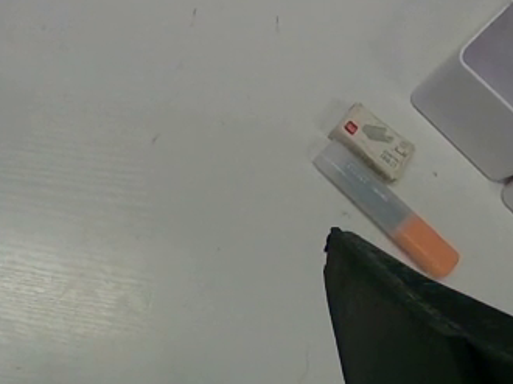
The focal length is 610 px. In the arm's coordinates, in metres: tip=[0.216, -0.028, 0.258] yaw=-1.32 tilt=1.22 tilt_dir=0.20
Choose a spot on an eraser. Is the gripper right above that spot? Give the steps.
Eraser: pixel (375, 142)
Where the gripper would land: (115, 324)
Error right in the picture ≈ 0.175 m
Error up in the picture ≈ 0.126 m
Picture right, in the arm's axes = (cos(yaw), sin(yaw)) = (cos(-1.32), sin(-1.32)) = (0.248, -0.969)
Picture up, in the arm's axes = (-sin(yaw), cos(yaw)) = (0.969, 0.248)
Move = error right * picture right + error up * picture up = 0.175 * (0.248, -0.969) + 0.126 * (0.969, 0.248) = (0.165, -0.138) m
Target = tip + move = (0.216, -0.028) + (0.165, -0.138) = (0.381, -0.166) m
Length of the move = sqrt(0.165^2 + (-0.138)^2) = 0.215 m
Lined up (within 0.02 m)? 0.215 >= 0.02, so no
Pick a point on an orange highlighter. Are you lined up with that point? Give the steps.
Orange highlighter: pixel (338, 164)
Where the gripper would land: (115, 324)
Error right in the picture ≈ 0.148 m
Error up in the picture ≈ 0.110 m
Picture right, in the arm's axes = (cos(yaw), sin(yaw)) = (cos(-1.32), sin(-1.32)) = (0.248, -0.969)
Picture up, in the arm's axes = (-sin(yaw), cos(yaw)) = (0.969, 0.248)
Move = error right * picture right + error up * picture up = 0.148 * (0.248, -0.969) + 0.110 * (0.969, 0.248) = (0.143, -0.116) m
Target = tip + move = (0.216, -0.028) + (0.143, -0.116) = (0.359, -0.144) m
Length of the move = sqrt(0.143^2 + (-0.116)^2) = 0.184 m
Lined up (within 0.02 m)? 0.184 >= 0.02, so no
